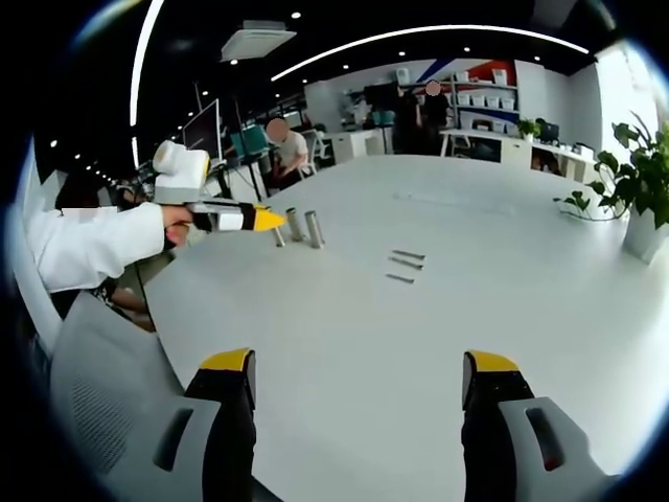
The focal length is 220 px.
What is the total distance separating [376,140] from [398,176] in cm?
339.2

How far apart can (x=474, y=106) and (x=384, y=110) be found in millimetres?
2180

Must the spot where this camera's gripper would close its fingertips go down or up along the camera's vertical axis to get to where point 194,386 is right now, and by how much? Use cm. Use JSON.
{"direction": "up", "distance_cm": 2.3}

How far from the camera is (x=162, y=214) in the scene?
0.195m

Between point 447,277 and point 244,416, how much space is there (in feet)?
0.922

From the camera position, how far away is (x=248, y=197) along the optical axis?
202.2cm

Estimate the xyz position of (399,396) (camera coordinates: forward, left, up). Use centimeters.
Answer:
(16.3, -4.6, -12.2)

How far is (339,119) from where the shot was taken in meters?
4.701

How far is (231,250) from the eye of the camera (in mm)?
448

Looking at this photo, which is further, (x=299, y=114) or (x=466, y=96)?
(x=299, y=114)

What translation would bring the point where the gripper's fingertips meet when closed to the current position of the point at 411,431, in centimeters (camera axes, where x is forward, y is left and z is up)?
(0.8, -4.7, -8.0)

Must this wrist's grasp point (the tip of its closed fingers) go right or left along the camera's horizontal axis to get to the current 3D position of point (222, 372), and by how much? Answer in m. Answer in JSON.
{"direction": "left", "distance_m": 0.045}

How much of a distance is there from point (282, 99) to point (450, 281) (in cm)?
599.2

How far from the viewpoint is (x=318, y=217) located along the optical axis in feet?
1.660

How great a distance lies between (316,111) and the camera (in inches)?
183.02

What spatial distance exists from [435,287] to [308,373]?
0.597 ft

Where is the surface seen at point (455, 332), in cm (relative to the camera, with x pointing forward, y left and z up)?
(20.6, -11.3, -7.9)

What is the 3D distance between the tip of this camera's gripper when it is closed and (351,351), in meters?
0.093

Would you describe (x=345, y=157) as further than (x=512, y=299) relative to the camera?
Yes

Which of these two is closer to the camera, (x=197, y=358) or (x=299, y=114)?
(x=197, y=358)

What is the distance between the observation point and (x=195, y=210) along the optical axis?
0.210 metres

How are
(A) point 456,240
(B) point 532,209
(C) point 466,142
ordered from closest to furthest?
(A) point 456,240
(B) point 532,209
(C) point 466,142

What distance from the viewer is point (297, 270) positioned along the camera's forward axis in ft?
1.133

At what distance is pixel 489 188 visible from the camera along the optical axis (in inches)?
20.50

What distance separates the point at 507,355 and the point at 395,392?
4.71 inches

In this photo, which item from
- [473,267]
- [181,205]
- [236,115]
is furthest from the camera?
[236,115]

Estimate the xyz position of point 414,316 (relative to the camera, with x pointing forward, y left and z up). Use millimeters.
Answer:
(235, -75, -67)
